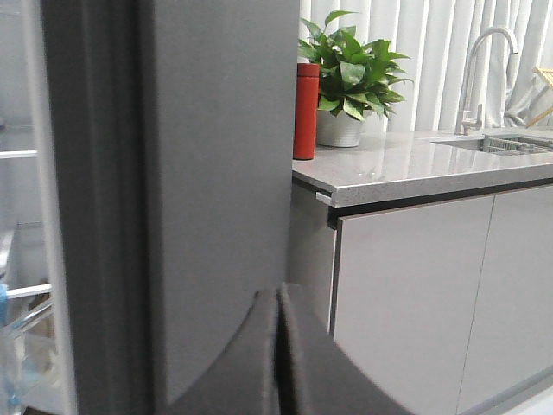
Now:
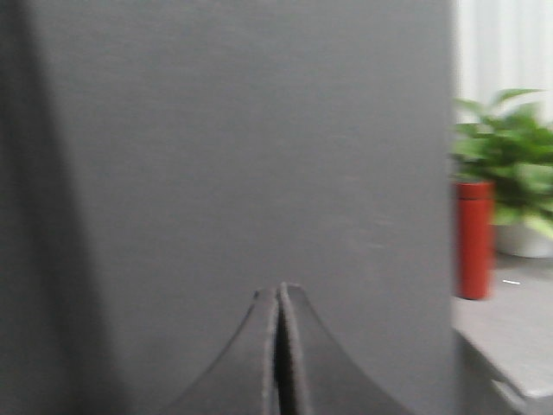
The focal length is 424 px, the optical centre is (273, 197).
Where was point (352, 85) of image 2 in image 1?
out of view
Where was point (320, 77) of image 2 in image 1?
out of view
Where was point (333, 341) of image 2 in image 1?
on the gripper
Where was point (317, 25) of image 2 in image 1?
out of view
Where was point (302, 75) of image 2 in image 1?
out of view
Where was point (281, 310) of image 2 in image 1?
on the gripper
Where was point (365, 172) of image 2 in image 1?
out of view
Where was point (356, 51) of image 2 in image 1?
out of view
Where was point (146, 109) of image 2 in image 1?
out of view
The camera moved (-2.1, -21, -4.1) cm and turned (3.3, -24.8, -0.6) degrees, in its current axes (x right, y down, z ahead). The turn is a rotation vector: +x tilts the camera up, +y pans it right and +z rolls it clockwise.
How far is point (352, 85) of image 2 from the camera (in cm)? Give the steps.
Same point in image 1: out of view, so can't triangulate
Estimated depth ≈ 40.1 cm
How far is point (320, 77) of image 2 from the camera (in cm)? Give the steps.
Same point in image 1: out of view, so can't triangulate
Estimated depth ≈ 37.9 cm
